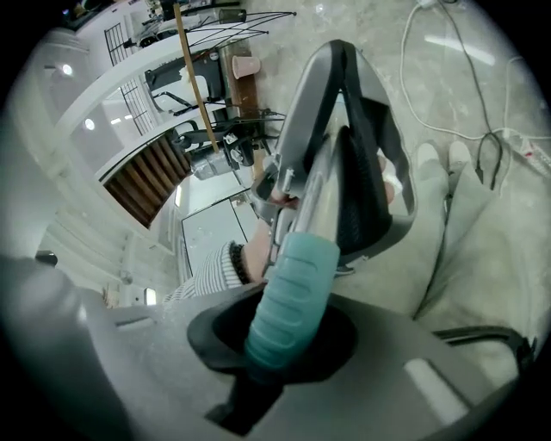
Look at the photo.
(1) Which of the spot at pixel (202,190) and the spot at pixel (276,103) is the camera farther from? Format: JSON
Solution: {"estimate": "spot at pixel (202,190)"}
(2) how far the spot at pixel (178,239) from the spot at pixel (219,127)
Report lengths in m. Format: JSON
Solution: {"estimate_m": 3.19}
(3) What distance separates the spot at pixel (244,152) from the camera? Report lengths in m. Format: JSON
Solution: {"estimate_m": 1.46}
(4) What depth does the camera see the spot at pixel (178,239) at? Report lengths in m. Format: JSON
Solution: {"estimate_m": 3.03}
